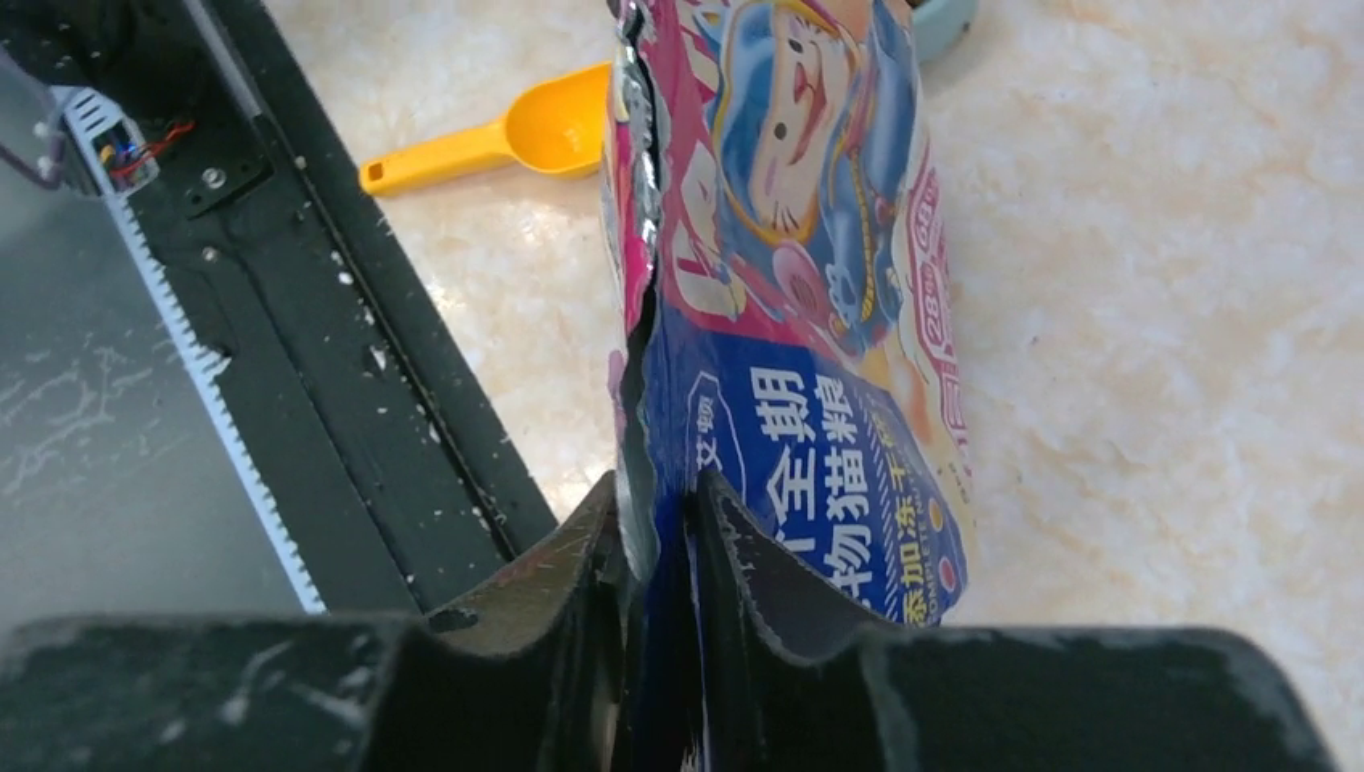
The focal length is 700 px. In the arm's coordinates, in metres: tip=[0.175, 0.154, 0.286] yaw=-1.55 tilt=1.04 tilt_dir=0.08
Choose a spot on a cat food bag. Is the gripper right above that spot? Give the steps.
Cat food bag: at (784, 369)
Spot straight below the gripper: (664, 486)
Offset right in the image ~ 0.028 m
Offset up in the image ~ 0.031 m
Image right, in the arm's axes = (cos(yaw), sin(yaw)) = (cos(-1.55), sin(-1.55)) = (0.021, -1.000)
Image up, in the arm's axes = (-sin(yaw), cos(yaw)) = (1.000, 0.021)
Move = offset right * image right + offset up * image up = 0.028 * (0.021, -1.000) + 0.031 * (1.000, 0.021) = (0.032, -0.027) m
Goal = tip + move = (0.175, 0.154) + (0.032, -0.027) = (0.207, 0.127) m
Distance to move = sqrt(0.032**2 + (-0.027)**2) = 0.042 m
Lined up (within 0.02 m)? 0.042 >= 0.02, so no
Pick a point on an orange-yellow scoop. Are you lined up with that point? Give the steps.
Orange-yellow scoop: at (547, 137)
Spot straight below the gripper: (664, 486)
Offset right in the image ~ -0.105 m
Offset up in the image ~ 0.227 m
Image right, in the arm's axes = (cos(yaw), sin(yaw)) = (cos(-1.55), sin(-1.55)) = (0.021, -1.000)
Image up, in the arm's axes = (-sin(yaw), cos(yaw)) = (1.000, 0.021)
Move = offset right * image right + offset up * image up = -0.105 * (0.021, -1.000) + 0.227 * (1.000, 0.021) = (0.225, 0.110) m
Goal = tip + move = (0.175, 0.154) + (0.225, 0.110) = (0.400, 0.264) m
Distance to move = sqrt(0.225**2 + 0.110**2) = 0.250 m
Lined up (within 0.02 m)? 0.250 >= 0.02, so no
